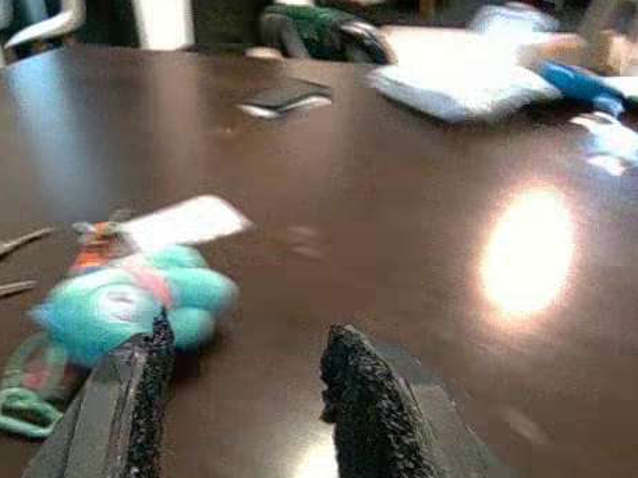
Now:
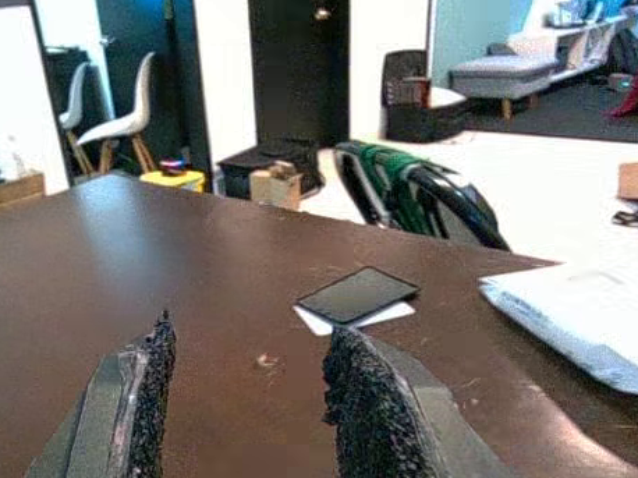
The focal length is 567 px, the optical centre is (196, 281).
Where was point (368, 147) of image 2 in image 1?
[293, 7]
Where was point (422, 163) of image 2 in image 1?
[340, 13]
